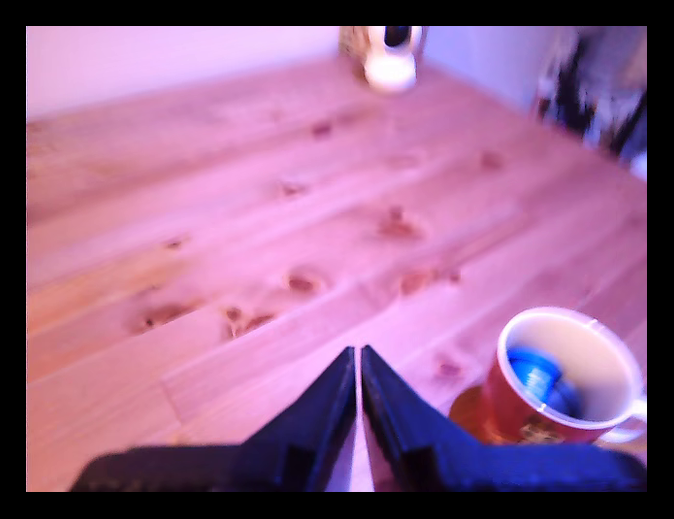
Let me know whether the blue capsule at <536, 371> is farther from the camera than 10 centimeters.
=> Yep.
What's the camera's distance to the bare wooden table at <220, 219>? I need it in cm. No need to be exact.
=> 47 centimeters.
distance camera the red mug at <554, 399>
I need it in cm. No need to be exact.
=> 30 centimeters.
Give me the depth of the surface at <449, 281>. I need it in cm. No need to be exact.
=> 43 centimeters.
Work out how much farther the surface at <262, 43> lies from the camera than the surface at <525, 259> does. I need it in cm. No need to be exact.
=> 27 centimeters.
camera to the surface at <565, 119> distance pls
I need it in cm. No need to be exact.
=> 140 centimeters.
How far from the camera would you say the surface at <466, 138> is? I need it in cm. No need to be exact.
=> 62 centimeters.
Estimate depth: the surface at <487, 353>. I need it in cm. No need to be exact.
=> 37 centimeters.
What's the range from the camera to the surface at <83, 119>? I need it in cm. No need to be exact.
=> 60 centimeters.
